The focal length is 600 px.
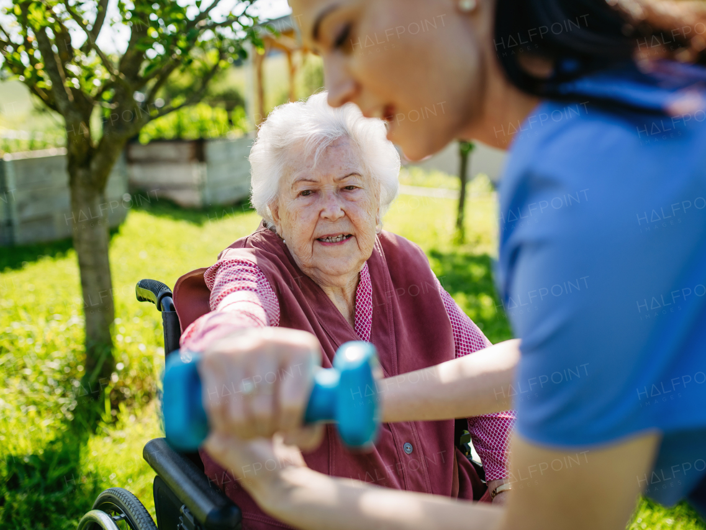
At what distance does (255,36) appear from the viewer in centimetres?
318

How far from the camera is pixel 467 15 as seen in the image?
84cm

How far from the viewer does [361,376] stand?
80cm

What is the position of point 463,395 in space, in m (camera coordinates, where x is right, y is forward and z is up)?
(0.25, 1.37, -0.30)

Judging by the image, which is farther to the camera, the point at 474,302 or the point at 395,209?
the point at 395,209

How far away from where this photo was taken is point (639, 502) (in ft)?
8.74

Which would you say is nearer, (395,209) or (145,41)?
(145,41)

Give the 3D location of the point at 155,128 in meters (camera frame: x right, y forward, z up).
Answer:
(-2.86, 8.66, 1.98)

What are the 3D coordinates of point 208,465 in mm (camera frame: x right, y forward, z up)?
(-404, 1678, -562)

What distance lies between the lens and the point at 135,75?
325cm

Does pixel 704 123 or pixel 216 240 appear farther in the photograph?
pixel 216 240

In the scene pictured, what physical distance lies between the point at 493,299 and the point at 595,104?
4.73 metres

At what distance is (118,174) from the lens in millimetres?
6951

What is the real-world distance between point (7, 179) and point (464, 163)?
4926 millimetres

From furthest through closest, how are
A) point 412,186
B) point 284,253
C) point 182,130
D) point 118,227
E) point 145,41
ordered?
point 412,186
point 182,130
point 118,227
point 145,41
point 284,253

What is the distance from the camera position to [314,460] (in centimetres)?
170

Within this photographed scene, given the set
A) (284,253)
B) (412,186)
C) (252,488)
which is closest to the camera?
(252,488)

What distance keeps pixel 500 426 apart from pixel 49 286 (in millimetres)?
4238

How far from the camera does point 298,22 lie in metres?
1.01

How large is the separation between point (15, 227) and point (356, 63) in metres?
5.95

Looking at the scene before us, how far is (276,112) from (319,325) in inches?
30.3

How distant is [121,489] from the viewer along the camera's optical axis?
1872mm

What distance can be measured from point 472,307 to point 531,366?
447 centimetres
